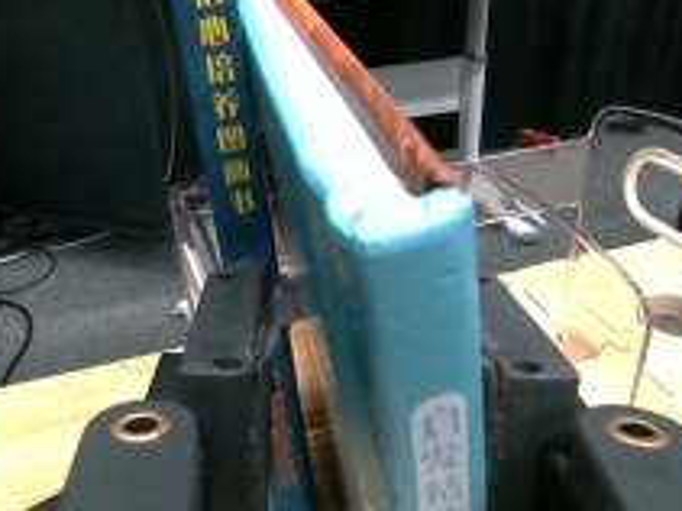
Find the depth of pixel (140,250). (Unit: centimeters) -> Approx. 185.2 centimeters
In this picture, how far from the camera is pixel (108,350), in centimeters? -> Approx. 148.8 centimeters
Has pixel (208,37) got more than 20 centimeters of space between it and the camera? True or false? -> False
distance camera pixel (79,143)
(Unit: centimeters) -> Approx. 161.9 centimeters
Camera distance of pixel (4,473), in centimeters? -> Approx. 35.2 centimeters
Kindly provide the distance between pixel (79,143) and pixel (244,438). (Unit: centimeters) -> Approx. 168.4 centimeters
